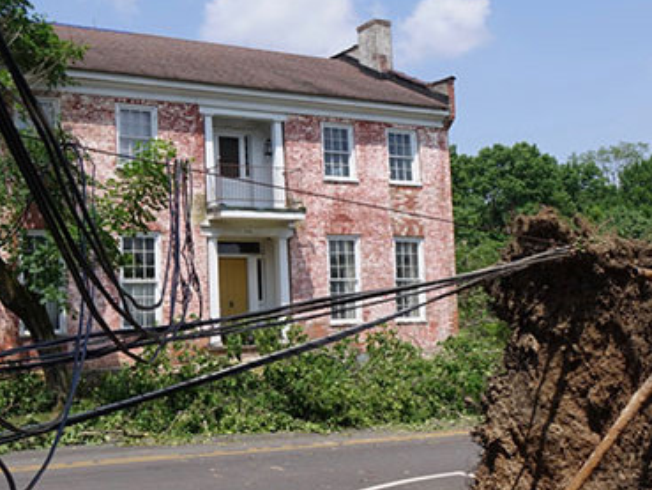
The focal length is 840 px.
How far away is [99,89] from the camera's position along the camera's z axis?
2053cm

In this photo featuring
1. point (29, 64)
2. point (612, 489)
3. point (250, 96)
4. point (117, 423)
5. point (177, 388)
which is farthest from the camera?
point (250, 96)

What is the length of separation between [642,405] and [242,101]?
19.3 m

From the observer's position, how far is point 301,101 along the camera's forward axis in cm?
2361

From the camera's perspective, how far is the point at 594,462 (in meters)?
4.58

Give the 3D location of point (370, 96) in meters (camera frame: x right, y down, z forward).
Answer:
(1.28, -4.38, 24.86)

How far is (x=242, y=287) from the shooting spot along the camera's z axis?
23.6 meters

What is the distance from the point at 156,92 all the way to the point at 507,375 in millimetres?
17508

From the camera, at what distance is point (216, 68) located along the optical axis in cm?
2422

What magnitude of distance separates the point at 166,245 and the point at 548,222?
55.4ft

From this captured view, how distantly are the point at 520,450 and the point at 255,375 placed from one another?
1095 centimetres

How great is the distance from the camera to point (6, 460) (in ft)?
35.9

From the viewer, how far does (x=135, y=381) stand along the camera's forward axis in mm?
15923

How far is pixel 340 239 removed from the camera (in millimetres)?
24099

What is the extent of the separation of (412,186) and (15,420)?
14386 mm

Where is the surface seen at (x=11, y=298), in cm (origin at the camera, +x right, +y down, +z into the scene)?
(-613, 103, 1596)

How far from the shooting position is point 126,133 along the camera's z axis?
21.0 meters

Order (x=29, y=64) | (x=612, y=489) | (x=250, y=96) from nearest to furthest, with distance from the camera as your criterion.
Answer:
(x=612, y=489), (x=29, y=64), (x=250, y=96)

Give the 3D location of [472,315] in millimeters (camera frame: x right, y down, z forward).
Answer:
(4452, 2158, 26007)

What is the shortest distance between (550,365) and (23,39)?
1534cm

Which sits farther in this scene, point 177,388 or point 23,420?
point 23,420

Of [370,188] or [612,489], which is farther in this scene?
[370,188]

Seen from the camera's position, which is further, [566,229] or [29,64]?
[29,64]
